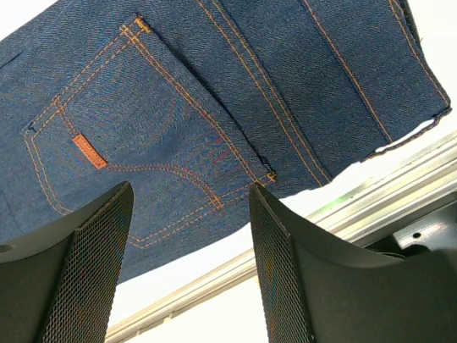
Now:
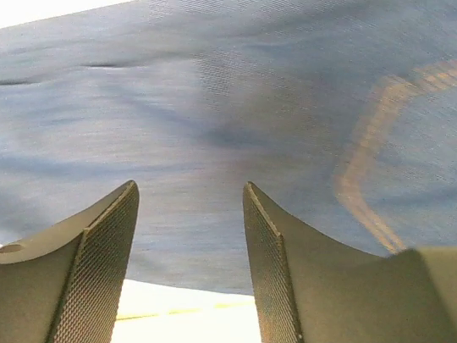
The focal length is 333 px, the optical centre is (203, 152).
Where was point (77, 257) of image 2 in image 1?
on the gripper
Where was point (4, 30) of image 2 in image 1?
out of view
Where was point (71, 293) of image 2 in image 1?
on the gripper
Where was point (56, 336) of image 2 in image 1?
on the gripper
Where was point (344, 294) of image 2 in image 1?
on the gripper
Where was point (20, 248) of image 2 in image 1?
on the gripper
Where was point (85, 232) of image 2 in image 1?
on the gripper
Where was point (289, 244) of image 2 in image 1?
on the gripper
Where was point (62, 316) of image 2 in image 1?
on the gripper
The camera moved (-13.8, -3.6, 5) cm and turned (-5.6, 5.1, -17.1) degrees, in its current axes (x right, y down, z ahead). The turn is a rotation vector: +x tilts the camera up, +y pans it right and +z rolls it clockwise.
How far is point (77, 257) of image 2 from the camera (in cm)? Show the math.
Same point in image 1: it moves with the camera, so can't triangulate
Estimated depth ≈ 8.0 cm
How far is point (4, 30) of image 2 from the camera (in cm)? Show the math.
Same point in image 1: out of view, so can't triangulate
Estimated depth ≈ 21.0 cm
